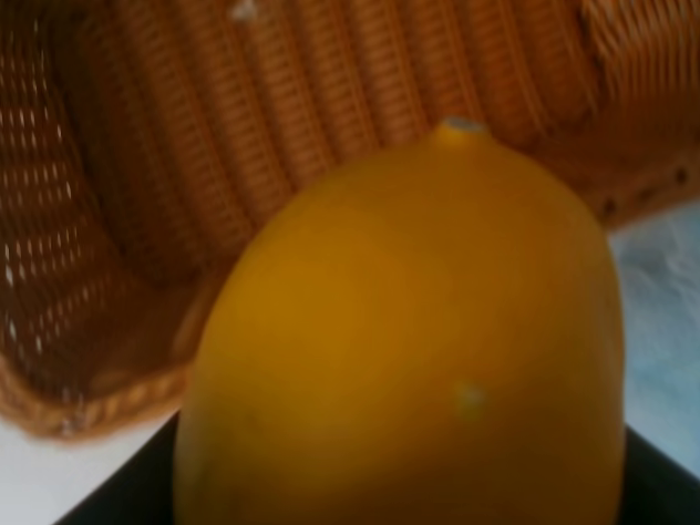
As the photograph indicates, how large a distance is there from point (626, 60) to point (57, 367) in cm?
25.3

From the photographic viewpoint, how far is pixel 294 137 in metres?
0.300

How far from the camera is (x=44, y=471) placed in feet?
1.038

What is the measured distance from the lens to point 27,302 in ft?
0.788

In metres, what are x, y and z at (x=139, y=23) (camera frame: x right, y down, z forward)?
(-0.094, -0.106, 0.300)

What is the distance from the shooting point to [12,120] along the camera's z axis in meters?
0.269

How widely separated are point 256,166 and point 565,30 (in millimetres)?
148

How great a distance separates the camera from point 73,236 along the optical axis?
0.919 ft

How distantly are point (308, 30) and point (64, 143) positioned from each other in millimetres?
117

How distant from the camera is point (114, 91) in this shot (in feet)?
0.989

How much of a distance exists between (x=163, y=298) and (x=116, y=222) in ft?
0.142

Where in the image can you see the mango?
[405, 350]

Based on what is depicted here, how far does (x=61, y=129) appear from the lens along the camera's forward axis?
29.6 centimetres

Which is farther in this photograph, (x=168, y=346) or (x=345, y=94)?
(x=345, y=94)

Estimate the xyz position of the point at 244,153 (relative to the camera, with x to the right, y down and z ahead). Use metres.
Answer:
(-0.047, -0.049, 0.301)

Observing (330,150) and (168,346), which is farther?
(330,150)

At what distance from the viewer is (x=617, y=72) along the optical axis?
28.9cm
